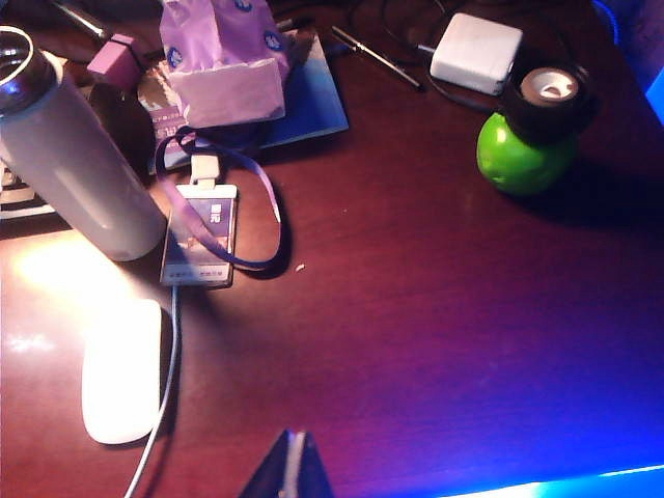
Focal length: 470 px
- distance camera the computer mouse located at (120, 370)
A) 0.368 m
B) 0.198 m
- A
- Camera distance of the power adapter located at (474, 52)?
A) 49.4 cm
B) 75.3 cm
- A
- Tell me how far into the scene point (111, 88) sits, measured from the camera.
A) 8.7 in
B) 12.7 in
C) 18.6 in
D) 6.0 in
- C
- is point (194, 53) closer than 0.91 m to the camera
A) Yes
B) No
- A
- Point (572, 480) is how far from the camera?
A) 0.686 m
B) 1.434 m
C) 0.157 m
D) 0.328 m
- D
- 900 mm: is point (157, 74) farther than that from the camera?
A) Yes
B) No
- B
